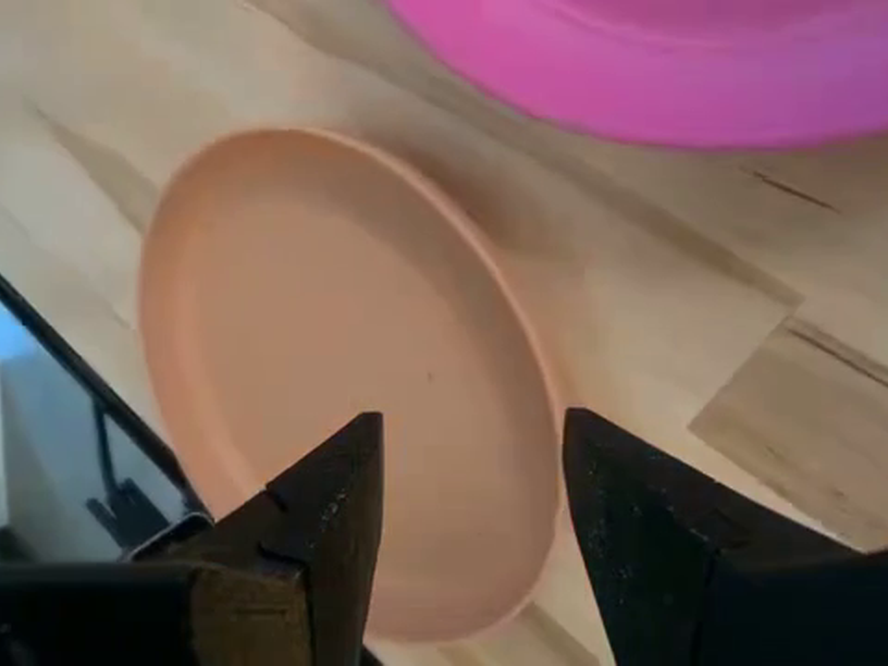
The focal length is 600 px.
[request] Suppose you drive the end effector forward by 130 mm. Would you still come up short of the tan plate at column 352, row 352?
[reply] no
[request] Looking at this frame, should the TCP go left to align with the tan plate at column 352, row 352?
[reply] yes
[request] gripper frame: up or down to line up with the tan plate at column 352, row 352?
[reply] down
